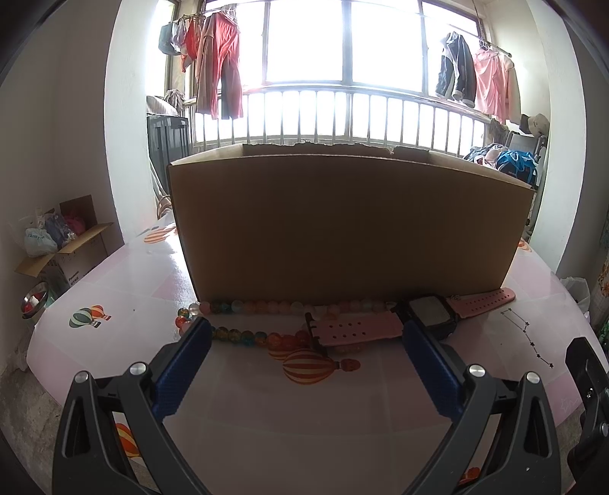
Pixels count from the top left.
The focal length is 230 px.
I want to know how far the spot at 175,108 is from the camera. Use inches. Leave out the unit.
60.5
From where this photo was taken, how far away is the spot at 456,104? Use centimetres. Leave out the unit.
143.1
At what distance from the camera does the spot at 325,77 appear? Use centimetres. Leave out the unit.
162.0
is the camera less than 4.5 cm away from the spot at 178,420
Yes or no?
no
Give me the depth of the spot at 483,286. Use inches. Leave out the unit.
7.0
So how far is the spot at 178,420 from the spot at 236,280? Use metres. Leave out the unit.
0.107
